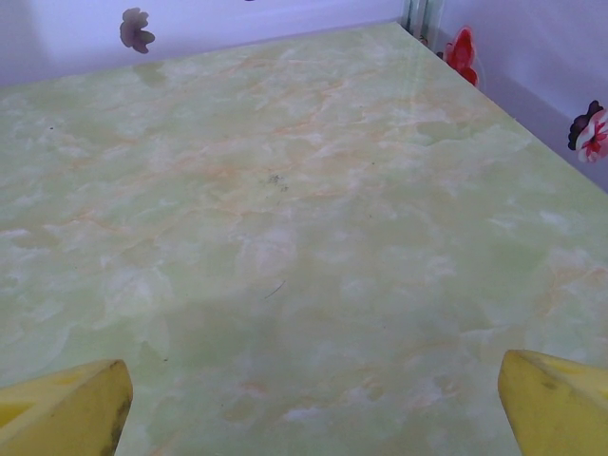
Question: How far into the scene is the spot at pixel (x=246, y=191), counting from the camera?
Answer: 23.8 centimetres, roughly.

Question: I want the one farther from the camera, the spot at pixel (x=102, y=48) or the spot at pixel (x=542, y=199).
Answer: I'd go with the spot at pixel (x=102, y=48).

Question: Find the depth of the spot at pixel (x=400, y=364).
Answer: Somewhere near 16.0 centimetres.

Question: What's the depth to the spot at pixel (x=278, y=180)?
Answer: I'd say 24.4 centimetres.

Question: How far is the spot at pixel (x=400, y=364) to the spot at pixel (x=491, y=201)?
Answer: Just about 12.2 centimetres.

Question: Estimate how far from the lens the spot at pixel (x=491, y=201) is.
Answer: It's about 22.3 centimetres away.

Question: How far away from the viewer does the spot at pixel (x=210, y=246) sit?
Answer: It's 20.9 centimetres away.

